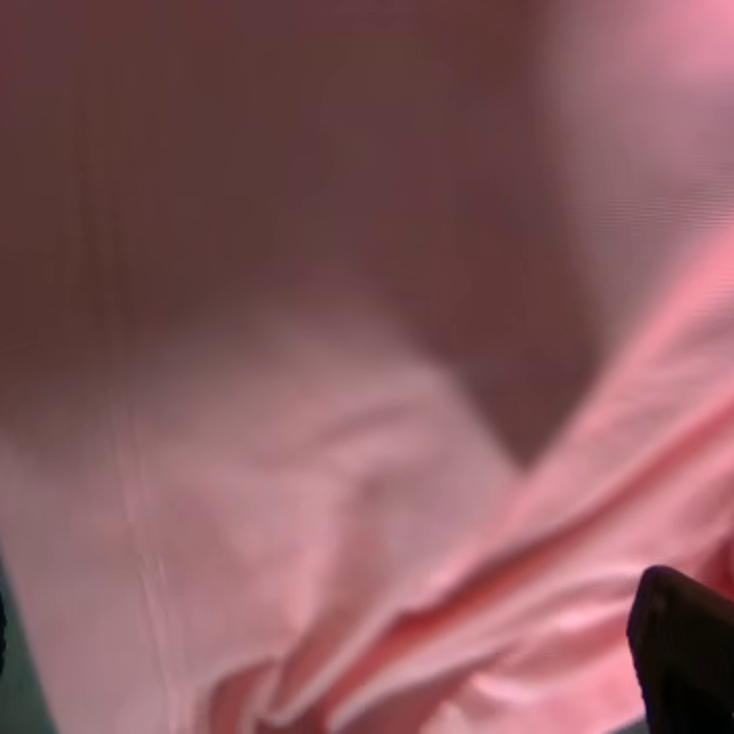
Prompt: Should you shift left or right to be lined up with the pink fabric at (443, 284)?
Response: right

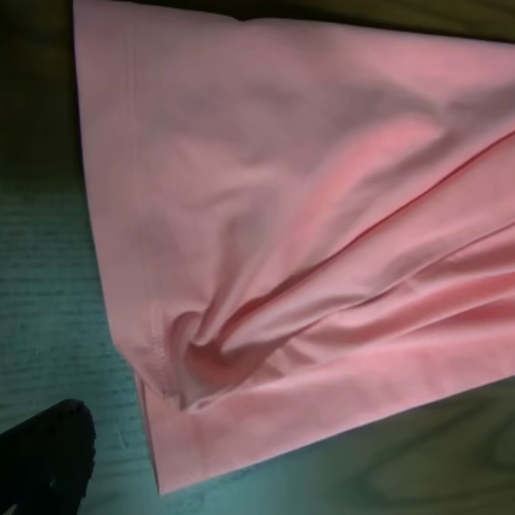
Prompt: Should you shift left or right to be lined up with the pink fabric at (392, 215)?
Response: right

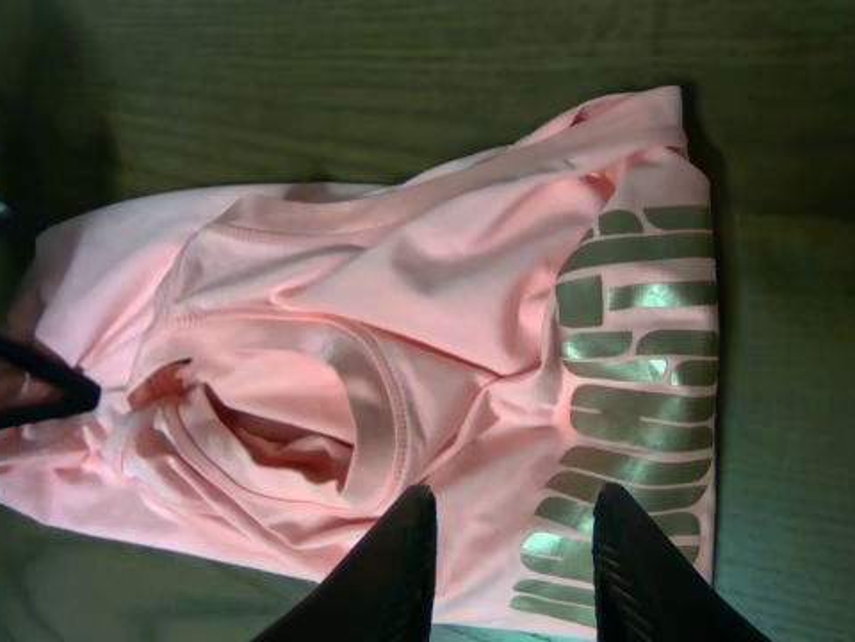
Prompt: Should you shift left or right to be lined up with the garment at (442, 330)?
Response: left

